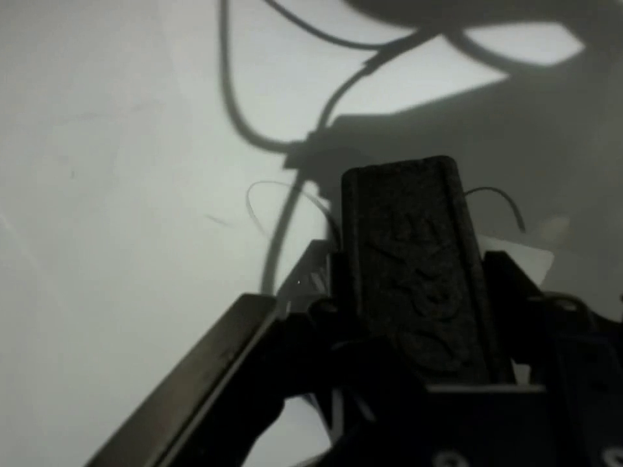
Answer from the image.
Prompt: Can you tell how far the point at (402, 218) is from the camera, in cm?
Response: It's 16.6 centimeters away.

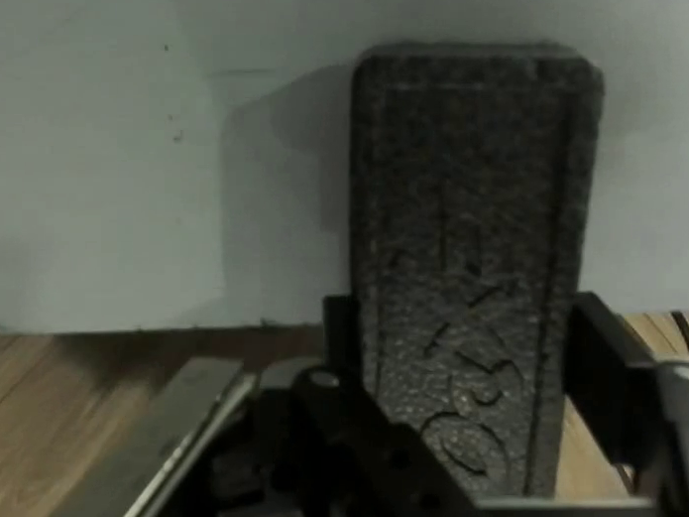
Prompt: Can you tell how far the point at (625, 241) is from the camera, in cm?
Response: It's 18.8 centimeters away.

